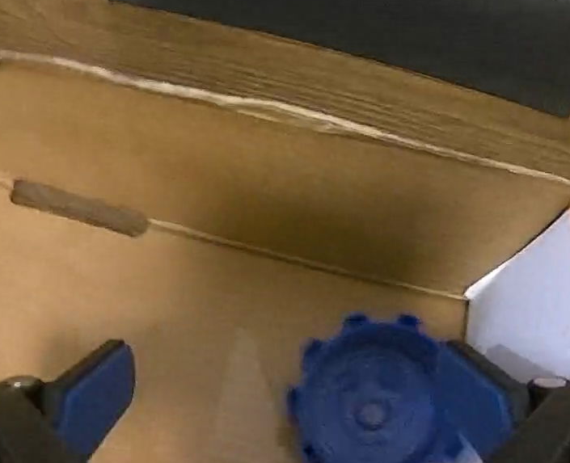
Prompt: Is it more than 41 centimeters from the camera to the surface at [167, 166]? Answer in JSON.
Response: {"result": false}

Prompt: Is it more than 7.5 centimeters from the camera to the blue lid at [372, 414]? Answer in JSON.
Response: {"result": true}

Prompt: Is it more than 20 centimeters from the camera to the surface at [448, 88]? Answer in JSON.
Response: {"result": true}

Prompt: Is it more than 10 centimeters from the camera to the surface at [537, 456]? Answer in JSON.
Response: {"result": false}

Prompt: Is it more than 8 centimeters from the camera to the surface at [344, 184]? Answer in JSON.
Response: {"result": true}

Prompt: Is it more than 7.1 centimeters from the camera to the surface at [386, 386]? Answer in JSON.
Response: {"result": true}

